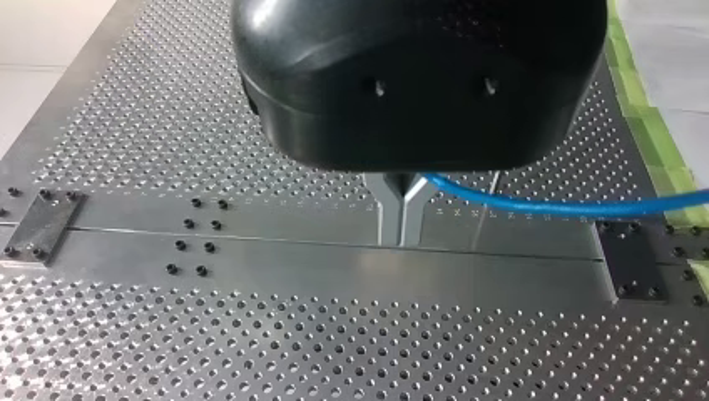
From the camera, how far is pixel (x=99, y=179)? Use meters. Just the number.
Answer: 0.602
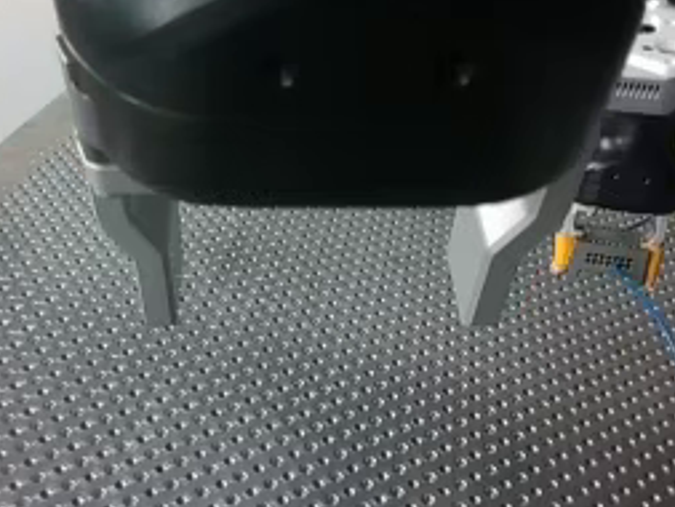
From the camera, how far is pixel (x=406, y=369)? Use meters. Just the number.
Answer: 0.634
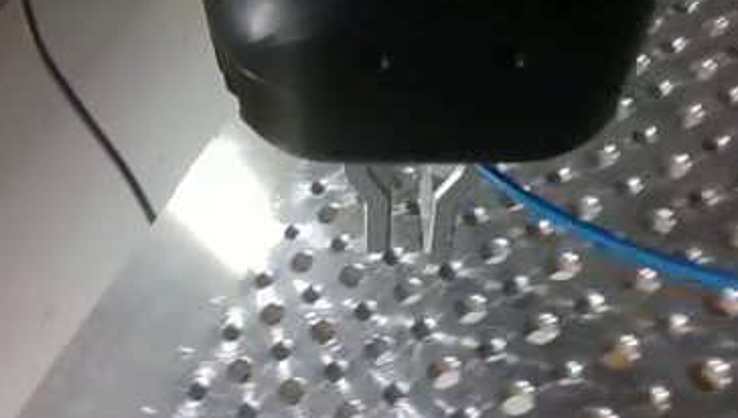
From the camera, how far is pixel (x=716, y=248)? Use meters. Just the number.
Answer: 0.167
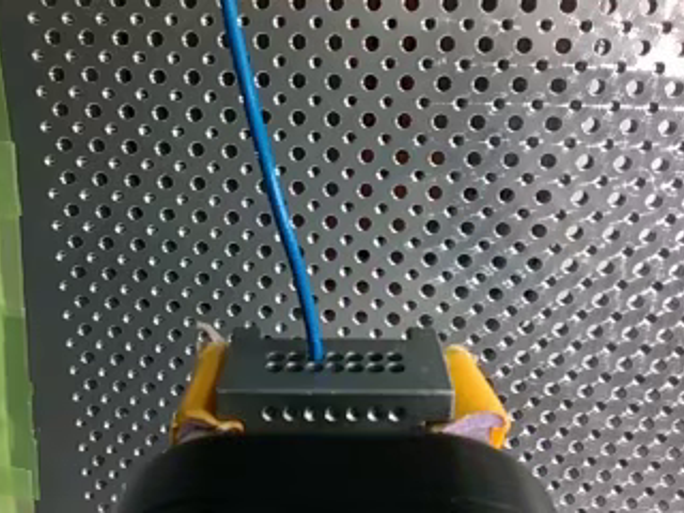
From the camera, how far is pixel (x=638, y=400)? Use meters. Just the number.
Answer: 0.401
